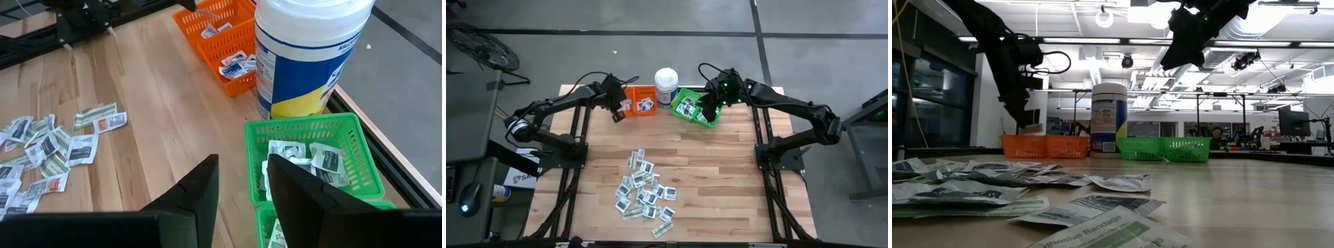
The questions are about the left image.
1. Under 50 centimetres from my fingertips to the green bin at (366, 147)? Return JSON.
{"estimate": true}
